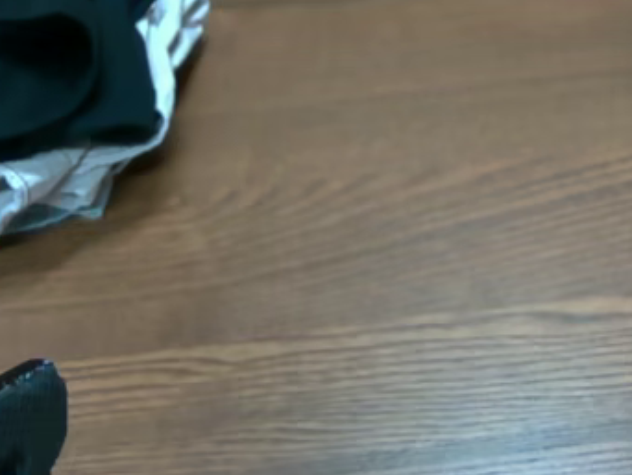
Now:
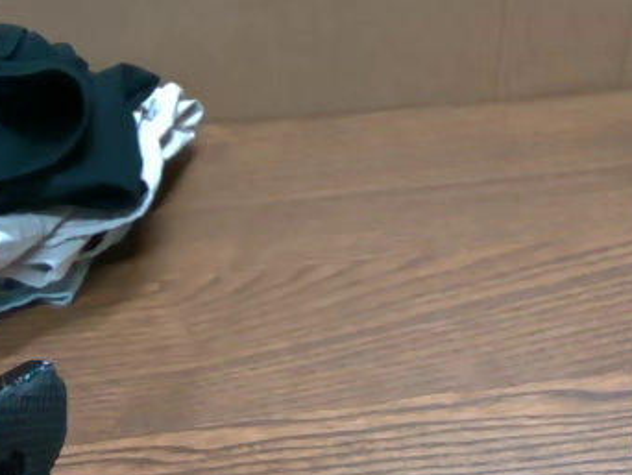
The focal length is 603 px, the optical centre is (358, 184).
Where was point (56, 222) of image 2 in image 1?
[80, 154]
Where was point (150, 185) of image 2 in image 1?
[165, 113]
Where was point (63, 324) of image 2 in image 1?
[97, 238]
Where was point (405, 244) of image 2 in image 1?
[411, 157]
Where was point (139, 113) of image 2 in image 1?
[145, 21]
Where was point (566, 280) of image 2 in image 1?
[561, 198]
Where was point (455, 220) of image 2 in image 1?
[461, 130]
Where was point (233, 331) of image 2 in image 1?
[251, 248]
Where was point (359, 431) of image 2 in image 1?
[364, 347]
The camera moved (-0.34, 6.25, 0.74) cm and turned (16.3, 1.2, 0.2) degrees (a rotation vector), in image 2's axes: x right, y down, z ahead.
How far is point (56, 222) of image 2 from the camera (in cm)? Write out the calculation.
In image 1: (80, 154)
Lens distortion: small
Without the rotation = (80, 154) rotated by (-16.3, -1.2, -0.2) degrees = (57, 330)
Shift in y = 330 - 222 = 108 px
Pixels from centre = 330 - 184 = 146 px
Depth = (focal length · move down - pixels from centre · move ahead) / shift = (603 · 6.25 - 146 · 0.74) / 108 = (3768.75 - 108.04) / 108 = 3660.71 / 108 = 33.9 cm
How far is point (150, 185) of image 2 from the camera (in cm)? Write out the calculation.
In image 1: (165, 113)
Lens distortion: small
Without the rotation = (165, 113) rotated by (-16.3, -1.2, -0.2) degrees = (149, 287)
Shift in y = 287 - 185 = 102 px
Pixels from centre = 287 - 184 = 103 px
Depth = (focal length · move down - pixels from centre · move ahead) / shift = (603 · 6.25 - 103 · 0.74) / 102 = (3768.75 - 76.22) / 102 = 3692.53 / 102 = 36.2 cm
